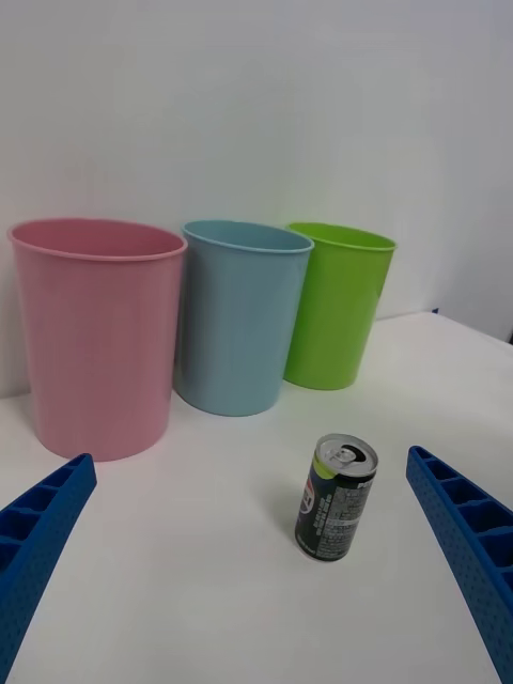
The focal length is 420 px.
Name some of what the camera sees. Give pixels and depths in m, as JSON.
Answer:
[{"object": "small silver-grey aluminum can", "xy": [335, 498], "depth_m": 0.338}, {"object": "pink bin", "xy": [99, 331], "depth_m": 0.377}, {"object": "lime green bin", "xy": [337, 302], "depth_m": 0.577}, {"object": "light blue bin", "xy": [236, 313], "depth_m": 0.485}]

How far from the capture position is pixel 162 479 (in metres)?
0.43

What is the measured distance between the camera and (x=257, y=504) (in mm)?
418

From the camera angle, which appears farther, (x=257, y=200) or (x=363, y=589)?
(x=257, y=200)

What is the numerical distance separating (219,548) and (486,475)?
340mm

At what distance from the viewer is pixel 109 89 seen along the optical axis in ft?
1.46

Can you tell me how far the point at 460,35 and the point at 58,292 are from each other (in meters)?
0.78

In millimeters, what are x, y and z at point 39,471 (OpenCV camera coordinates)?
(-217, 128, 419)

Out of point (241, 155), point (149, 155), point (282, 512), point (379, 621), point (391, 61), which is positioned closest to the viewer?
point (379, 621)

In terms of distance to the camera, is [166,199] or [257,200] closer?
[166,199]

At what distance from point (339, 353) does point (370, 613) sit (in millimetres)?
352

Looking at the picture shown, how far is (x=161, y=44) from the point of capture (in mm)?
455

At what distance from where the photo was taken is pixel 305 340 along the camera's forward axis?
23.95 inches

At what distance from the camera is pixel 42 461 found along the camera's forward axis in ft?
1.42

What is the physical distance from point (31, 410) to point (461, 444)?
54.8cm

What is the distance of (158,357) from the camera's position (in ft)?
1.41

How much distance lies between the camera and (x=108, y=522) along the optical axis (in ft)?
1.23

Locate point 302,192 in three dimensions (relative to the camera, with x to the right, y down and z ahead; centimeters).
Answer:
(7.5, -23.7, 65.6)
